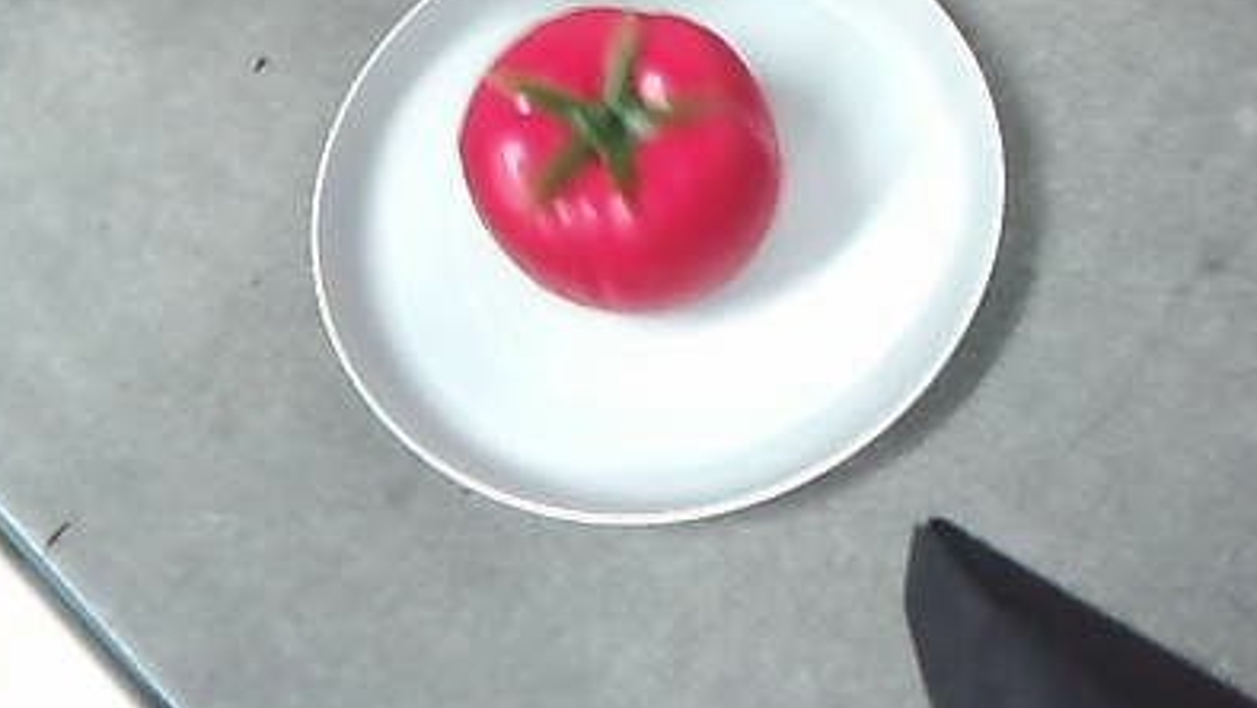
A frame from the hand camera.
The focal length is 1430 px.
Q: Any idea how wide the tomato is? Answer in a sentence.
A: My estimate is 8.0 cm.
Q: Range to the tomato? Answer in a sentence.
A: That's 34.8 cm.
